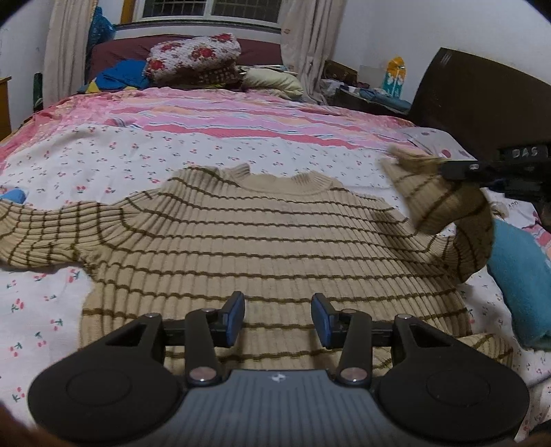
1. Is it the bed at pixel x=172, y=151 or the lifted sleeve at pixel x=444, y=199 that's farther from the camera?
the bed
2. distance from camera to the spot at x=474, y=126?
89.0 cm
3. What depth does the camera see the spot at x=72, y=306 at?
14.5 cm
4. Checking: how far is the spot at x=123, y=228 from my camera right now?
21.1 cm
